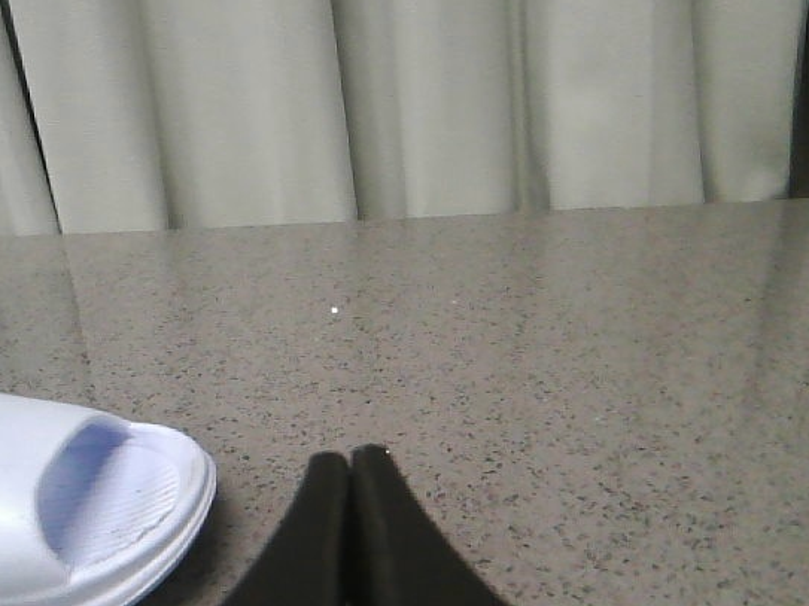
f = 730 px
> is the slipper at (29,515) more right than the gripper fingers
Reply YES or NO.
NO
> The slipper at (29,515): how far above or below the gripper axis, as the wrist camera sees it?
Down 6.0 cm
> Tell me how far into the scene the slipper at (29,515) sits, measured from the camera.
~21.2 cm
